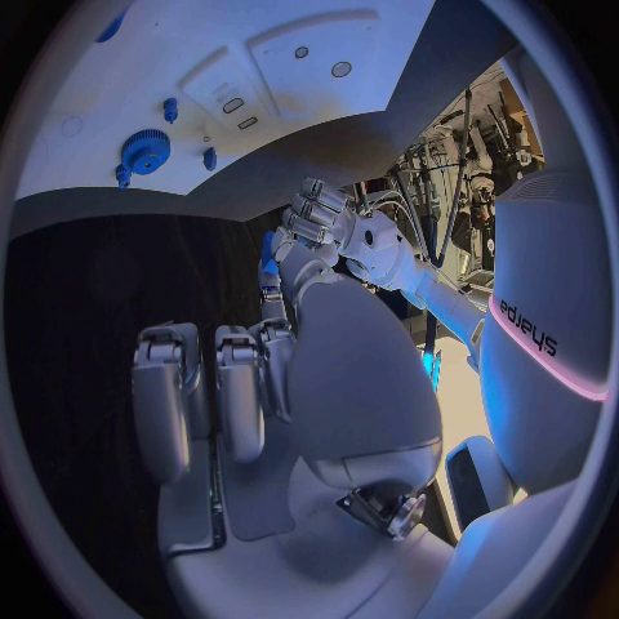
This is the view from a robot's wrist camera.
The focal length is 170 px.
- the point at (435, 359) range from camera: 552 mm.
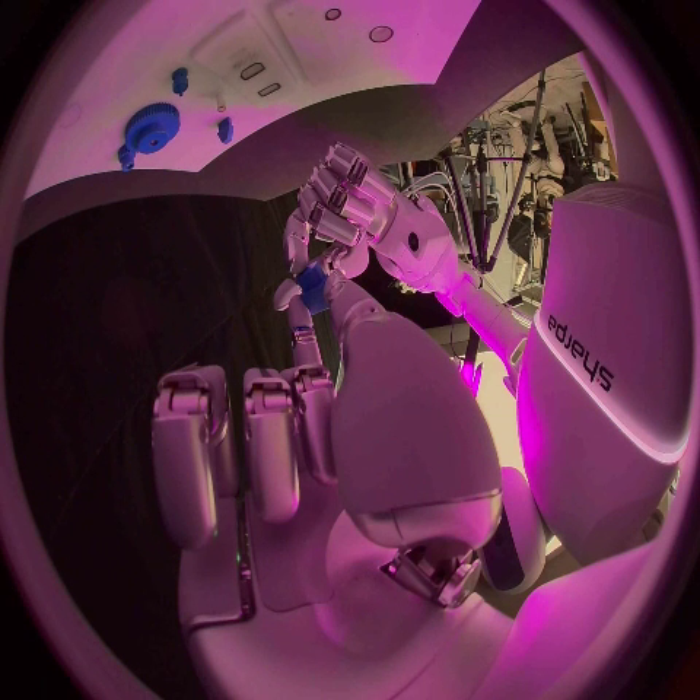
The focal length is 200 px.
- the point at (327, 140) range from camera: 312 mm.
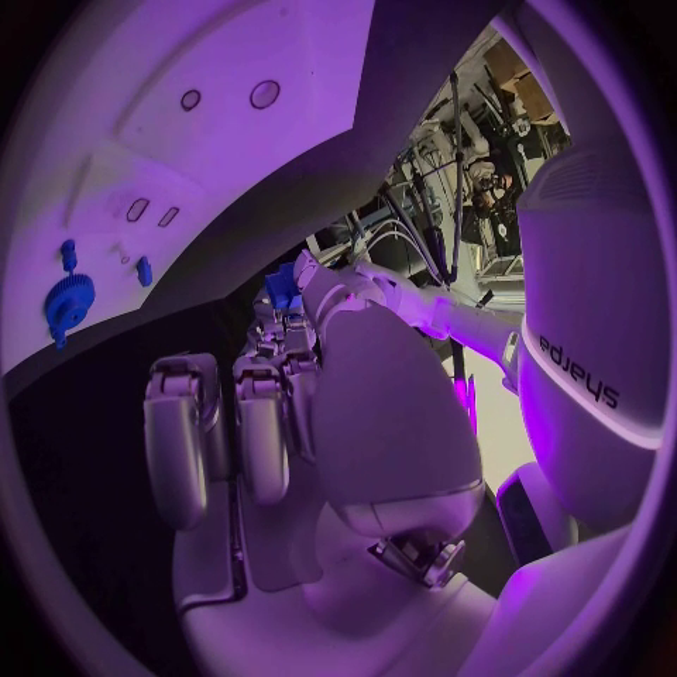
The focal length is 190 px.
- the point at (336, 131) range from camera: 167 mm.
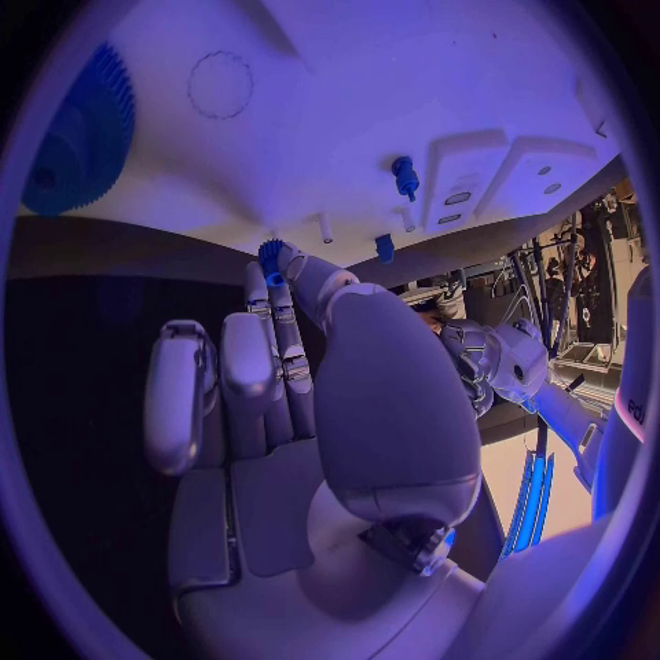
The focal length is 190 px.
- the point at (318, 230) range from camera: 157 mm.
